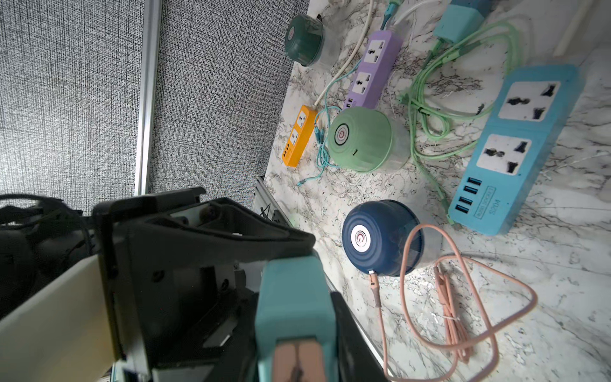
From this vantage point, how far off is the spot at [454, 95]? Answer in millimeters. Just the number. 289
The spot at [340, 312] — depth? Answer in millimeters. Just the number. 78
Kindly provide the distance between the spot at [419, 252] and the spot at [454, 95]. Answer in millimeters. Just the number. 203
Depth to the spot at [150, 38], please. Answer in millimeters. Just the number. 564
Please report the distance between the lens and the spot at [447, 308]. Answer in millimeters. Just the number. 269
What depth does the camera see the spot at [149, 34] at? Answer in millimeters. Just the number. 561
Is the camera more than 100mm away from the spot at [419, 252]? Yes
